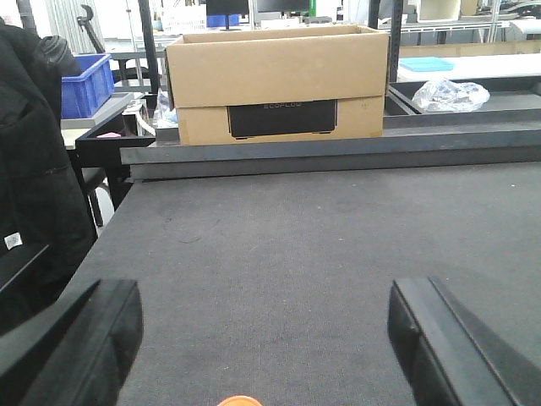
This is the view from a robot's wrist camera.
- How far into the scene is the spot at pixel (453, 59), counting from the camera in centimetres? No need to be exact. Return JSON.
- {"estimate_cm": 223}
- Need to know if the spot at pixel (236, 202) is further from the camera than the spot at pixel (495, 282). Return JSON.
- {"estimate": true}
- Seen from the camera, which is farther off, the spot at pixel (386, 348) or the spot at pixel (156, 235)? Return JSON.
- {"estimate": "spot at pixel (156, 235)"}
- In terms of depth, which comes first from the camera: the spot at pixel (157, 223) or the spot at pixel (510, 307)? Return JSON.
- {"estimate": "spot at pixel (510, 307)"}
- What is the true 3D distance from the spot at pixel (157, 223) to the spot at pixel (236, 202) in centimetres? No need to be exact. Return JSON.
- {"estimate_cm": 16}
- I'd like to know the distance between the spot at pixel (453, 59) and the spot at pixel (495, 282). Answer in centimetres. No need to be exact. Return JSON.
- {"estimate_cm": 196}
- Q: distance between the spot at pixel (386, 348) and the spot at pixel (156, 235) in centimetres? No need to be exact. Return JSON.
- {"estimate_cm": 42}
